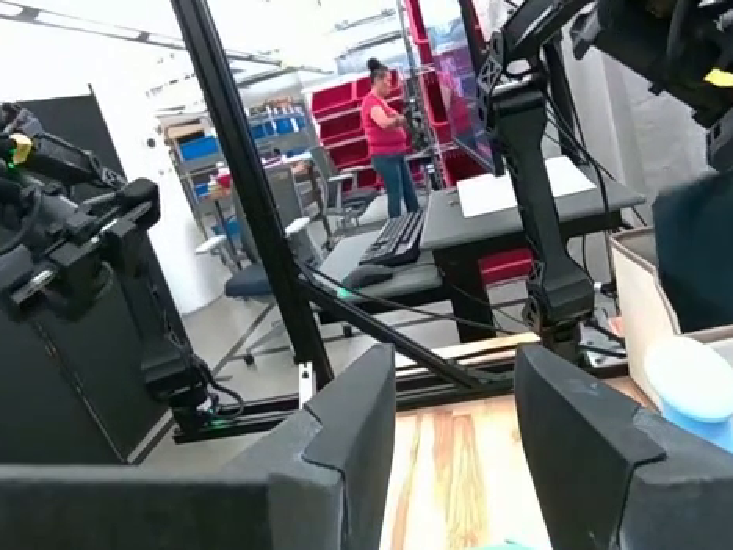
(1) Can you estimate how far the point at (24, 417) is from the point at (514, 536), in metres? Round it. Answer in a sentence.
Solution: The vector from the point at (514, 536) to the point at (24, 417) has a length of 2.47 metres.
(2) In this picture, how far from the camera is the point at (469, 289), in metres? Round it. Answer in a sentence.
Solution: The point at (469, 289) appears at a camera distance of 1.10 metres.
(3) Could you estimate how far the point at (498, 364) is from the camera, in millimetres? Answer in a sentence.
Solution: The distance from the camera to the point at (498, 364) is 774 millimetres.
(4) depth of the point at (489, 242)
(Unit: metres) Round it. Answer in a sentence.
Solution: Relative to the camera, the point at (489, 242) sits at a depth of 1.04 metres.
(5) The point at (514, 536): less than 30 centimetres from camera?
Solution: no
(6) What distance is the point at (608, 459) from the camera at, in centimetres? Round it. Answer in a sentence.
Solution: The distance from the camera to the point at (608, 459) is 6 centimetres.
